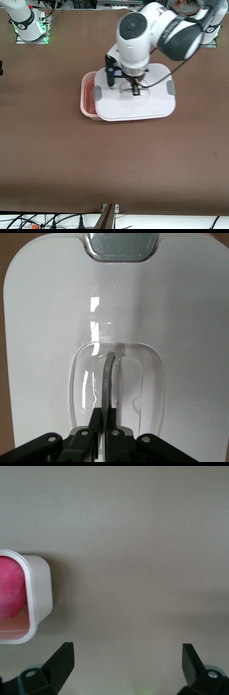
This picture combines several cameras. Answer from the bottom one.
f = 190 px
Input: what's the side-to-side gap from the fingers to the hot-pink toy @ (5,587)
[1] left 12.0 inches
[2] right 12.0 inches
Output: [1]
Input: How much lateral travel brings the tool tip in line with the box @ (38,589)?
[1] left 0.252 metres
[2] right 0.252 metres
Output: [1]
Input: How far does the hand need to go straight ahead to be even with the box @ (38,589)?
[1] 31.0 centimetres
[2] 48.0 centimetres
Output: [1]
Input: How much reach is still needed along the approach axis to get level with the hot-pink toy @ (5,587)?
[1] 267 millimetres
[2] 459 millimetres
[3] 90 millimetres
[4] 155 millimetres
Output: [1]
